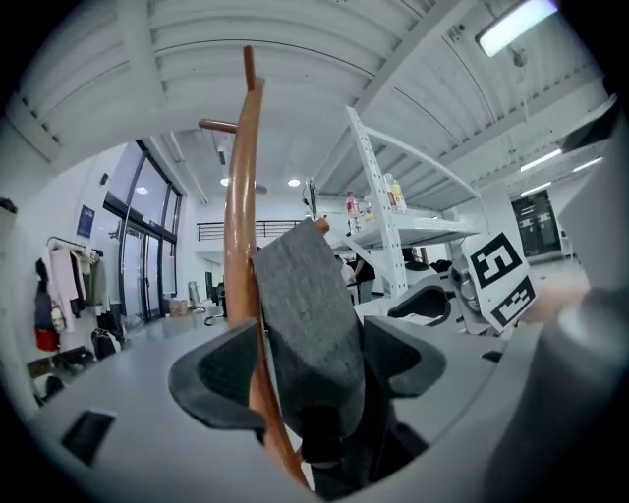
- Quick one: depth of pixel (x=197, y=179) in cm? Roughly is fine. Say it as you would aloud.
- four hundred thirty-two centimetres
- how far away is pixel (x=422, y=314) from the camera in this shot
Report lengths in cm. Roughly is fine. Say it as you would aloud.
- nineteen centimetres
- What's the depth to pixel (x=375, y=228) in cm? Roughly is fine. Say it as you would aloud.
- fifty-one centimetres
